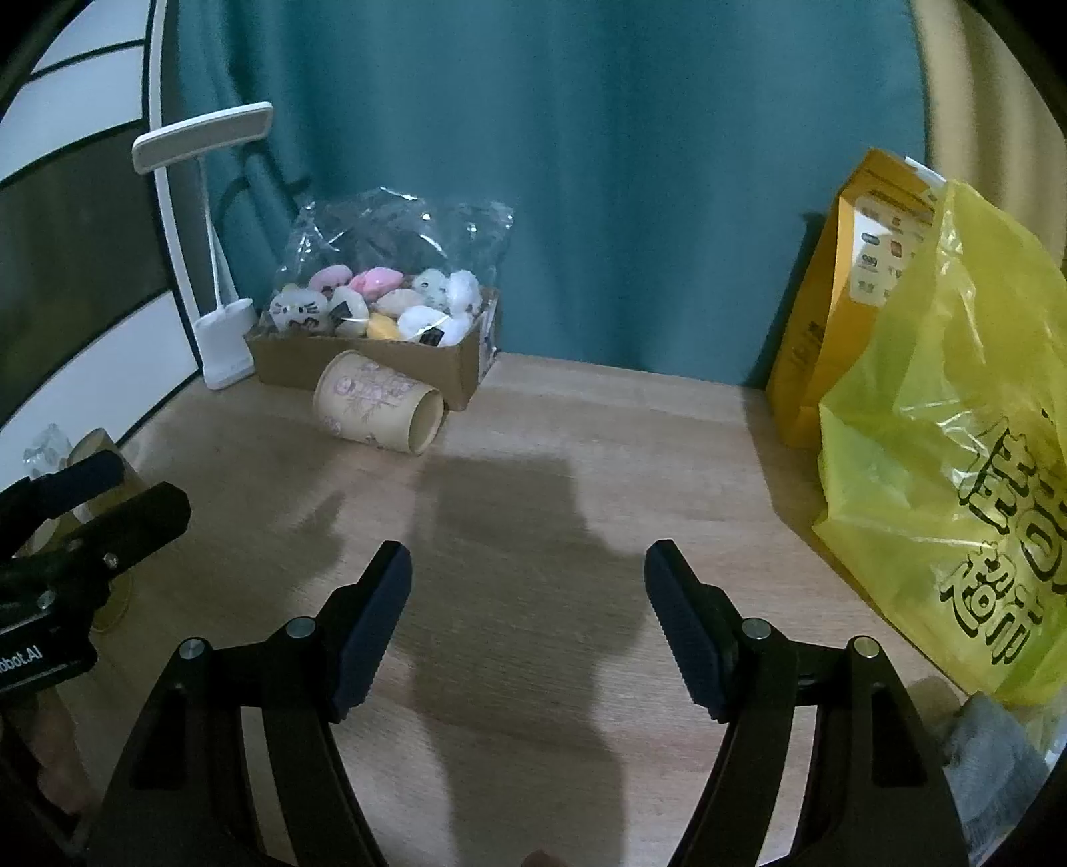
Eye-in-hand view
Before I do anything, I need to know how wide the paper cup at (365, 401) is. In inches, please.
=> 2.2 inches
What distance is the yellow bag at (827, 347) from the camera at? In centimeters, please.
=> 24.1 centimeters
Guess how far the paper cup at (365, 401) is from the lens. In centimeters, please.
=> 27.6 centimeters
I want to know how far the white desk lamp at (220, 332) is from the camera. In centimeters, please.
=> 39.4 centimeters
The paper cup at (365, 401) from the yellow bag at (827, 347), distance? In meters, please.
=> 0.343 meters
